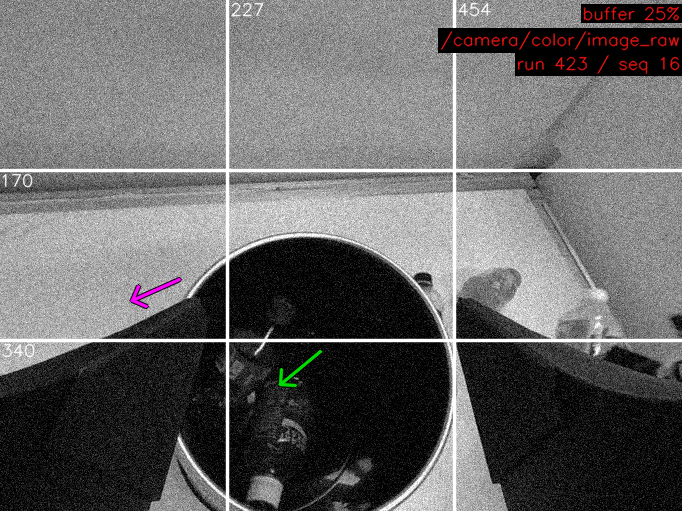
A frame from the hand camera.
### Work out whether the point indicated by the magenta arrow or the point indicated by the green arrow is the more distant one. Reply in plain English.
The point indicated by the magenta arrow is further.

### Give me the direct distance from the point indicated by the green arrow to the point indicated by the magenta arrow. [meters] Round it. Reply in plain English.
Looks like 0.25 m.

